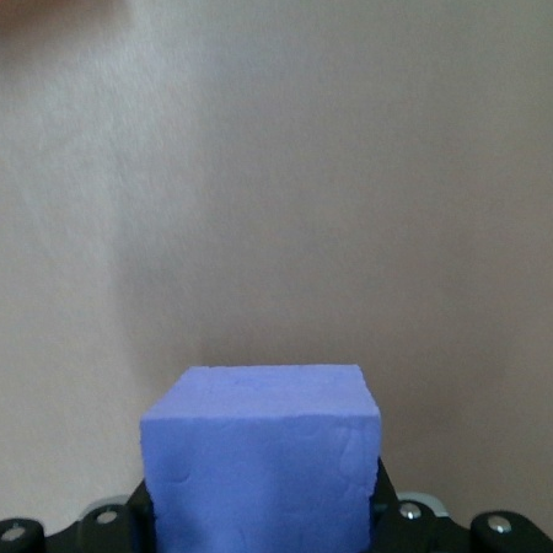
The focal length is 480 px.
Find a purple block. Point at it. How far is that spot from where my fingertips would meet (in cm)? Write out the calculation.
Where the fingertips would meet: pixel (271, 462), depth: about 16.4 cm
Purple block: pixel (259, 454), depth: about 12.2 cm
Forward = object depth - fingertip depth = 12.2 - 16.4 = -4.2 cm
Right of the fingertips: about 0.0 cm
Down from the fingertips: about -1.7 cm
Distance = sqrt(forward^2 + right^2 + down^2) = sqrt((-4.2)^2 + 0.0^2 + (-1.7)^2) = 4.5 cm
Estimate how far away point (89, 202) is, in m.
0.186
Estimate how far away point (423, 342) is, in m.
0.209
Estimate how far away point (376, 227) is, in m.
0.204
